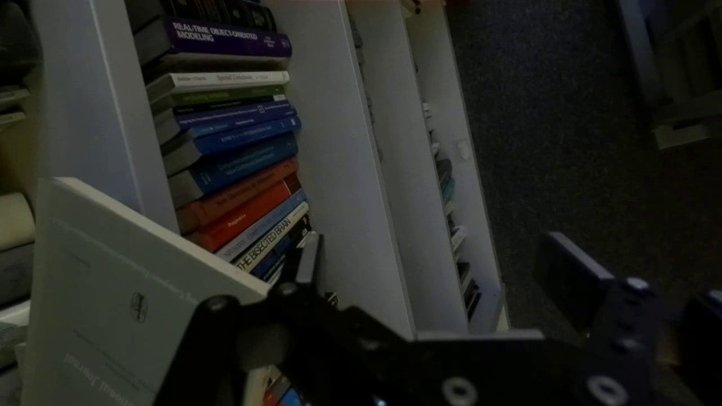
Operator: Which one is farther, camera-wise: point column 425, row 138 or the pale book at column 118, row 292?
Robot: point column 425, row 138
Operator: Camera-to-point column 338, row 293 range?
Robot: 25.9 inches
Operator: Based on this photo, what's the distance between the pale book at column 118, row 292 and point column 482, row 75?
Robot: 51.2 inches
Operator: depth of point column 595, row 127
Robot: 45.8 inches
